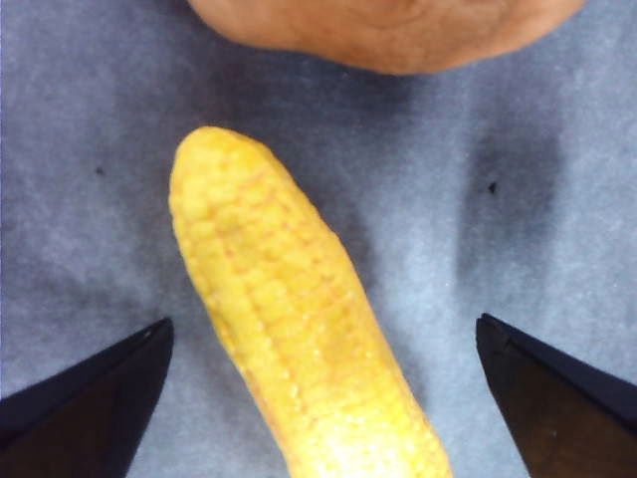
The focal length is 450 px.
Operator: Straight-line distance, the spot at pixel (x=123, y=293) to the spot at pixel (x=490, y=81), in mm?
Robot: Approx. 128 millimeters
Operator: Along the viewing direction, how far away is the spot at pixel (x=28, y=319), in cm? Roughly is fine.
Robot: Approx. 12 centimeters
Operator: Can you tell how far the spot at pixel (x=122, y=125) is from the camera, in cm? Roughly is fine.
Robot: Approx. 12 centimeters
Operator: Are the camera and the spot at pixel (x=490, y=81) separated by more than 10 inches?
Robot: No
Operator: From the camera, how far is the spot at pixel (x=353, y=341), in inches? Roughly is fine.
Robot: Approx. 4 inches
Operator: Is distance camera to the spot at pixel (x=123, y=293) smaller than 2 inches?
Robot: No
